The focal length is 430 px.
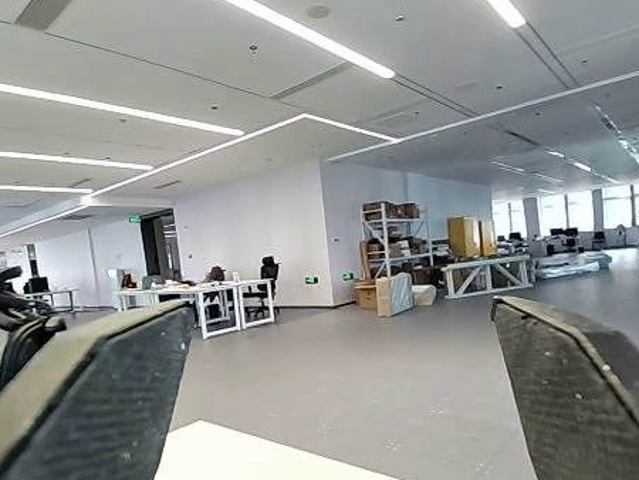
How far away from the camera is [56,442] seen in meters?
0.056

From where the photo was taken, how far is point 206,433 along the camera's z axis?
76.4 cm

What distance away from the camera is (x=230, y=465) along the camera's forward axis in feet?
2.079

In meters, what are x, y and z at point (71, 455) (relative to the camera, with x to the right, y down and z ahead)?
(-0.035, 0.030, 0.058)

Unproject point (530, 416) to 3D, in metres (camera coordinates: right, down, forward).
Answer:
(0.042, 0.035, 0.080)

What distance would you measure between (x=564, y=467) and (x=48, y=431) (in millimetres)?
79

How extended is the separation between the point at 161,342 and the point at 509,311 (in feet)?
0.236

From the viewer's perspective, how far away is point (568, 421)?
0.218 feet

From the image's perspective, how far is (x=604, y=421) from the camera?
2.28 inches

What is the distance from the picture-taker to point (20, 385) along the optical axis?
0.198ft

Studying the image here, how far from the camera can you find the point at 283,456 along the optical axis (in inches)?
25.21

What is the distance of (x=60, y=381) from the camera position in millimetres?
60

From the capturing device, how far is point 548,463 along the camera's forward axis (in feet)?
0.238

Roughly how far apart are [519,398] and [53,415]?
0.275 ft

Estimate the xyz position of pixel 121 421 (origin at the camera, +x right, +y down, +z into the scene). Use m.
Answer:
(-0.033, 0.030, 0.070)
